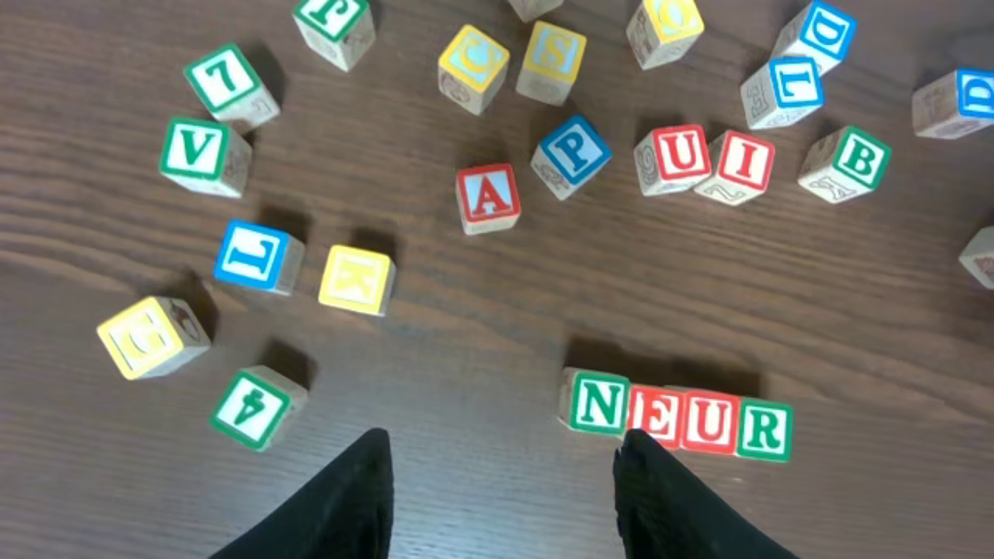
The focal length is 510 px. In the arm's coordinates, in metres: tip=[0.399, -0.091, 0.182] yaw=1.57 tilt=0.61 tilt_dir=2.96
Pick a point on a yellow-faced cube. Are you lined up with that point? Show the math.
Yellow-faced cube: at (357, 284)
Spot straight below the gripper: (458, 388)
Gap right in the picture ≈ -0.052 m
Gap up in the picture ≈ 0.052 m
Picture right, in the arm's axes = (cos(yaw), sin(yaw)) = (cos(1.57), sin(1.57)) = (0.001, 1.000)
Picture up, in the arm's axes = (-sin(yaw), cos(yaw)) = (-1.000, 0.001)
Move = gap right * picture right + gap up * picture up = -0.052 * (0.001, 1.000) + 0.052 * (-1.000, 0.001) = (-0.052, -0.052) m
Target = tip + move = (0.399, -0.091) + (-0.052, -0.052) = (0.347, -0.143) m
Distance to move = sqrt((-0.052)^2 + (-0.052)^2) = 0.074 m
Lined up (within 0.02 m)? 0.074 >= 0.02, so no
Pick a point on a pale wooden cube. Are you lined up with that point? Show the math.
Pale wooden cube: at (205, 160)
Spot straight below the gripper: (458, 388)
Gap right in the picture ≈ -0.130 m
Gap up in the picture ≈ 0.114 m
Picture right, in the arm's axes = (cos(yaw), sin(yaw)) = (cos(1.57), sin(1.57)) = (0.001, 1.000)
Picture up, in the arm's axes = (-sin(yaw), cos(yaw)) = (-1.000, 0.001)
Move = gap right * picture right + gap up * picture up = -0.130 * (0.001, 1.000) + 0.114 * (-1.000, 0.001) = (-0.114, -0.130) m
Target = tip + move = (0.399, -0.091) + (-0.114, -0.130) = (0.285, -0.221) m
Distance to move = sqrt((-0.114)^2 + (-0.130)^2) = 0.173 m
Lined up (within 0.02 m)? 0.173 >= 0.02, so no
